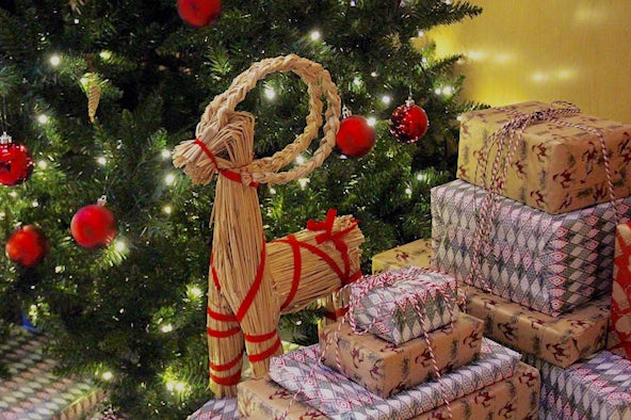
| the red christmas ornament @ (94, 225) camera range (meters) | 1.98 |
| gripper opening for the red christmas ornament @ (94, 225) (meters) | 0.07 |
